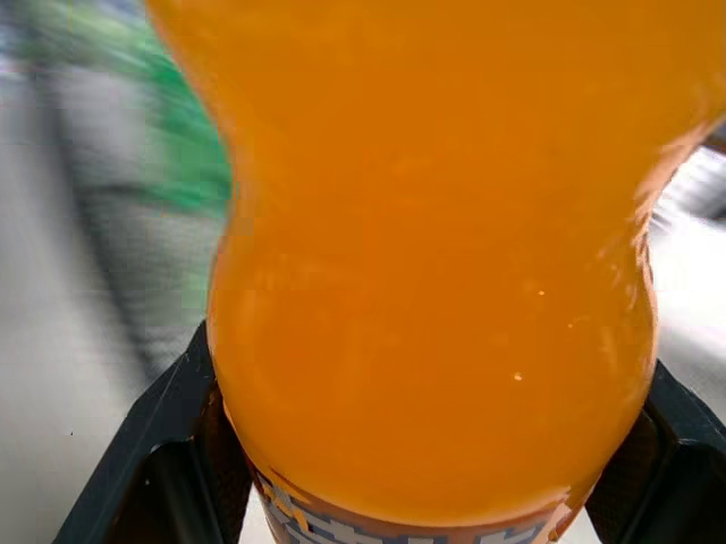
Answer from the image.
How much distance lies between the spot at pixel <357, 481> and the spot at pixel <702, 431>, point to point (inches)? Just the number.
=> 1.8
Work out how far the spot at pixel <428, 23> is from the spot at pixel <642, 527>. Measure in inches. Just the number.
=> 2.9
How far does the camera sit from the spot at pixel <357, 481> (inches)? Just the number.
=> 2.2
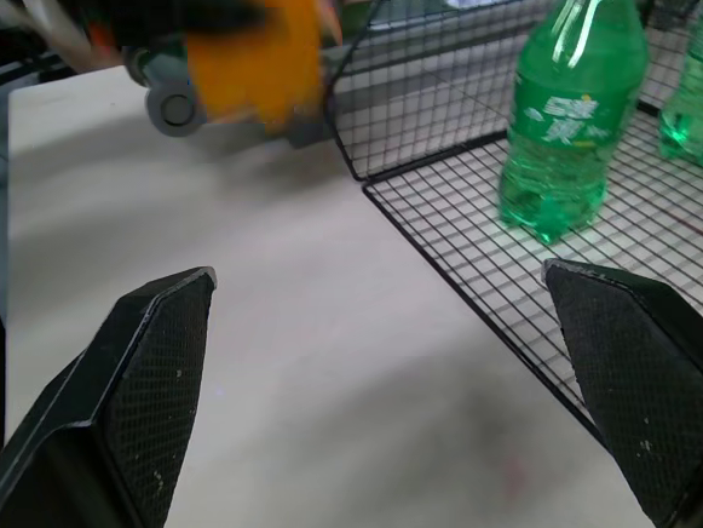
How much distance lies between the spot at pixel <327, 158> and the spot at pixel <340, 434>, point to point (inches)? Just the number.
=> 8.7
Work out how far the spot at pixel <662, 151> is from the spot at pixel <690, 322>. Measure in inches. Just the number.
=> 13.7
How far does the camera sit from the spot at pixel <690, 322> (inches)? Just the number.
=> 2.7
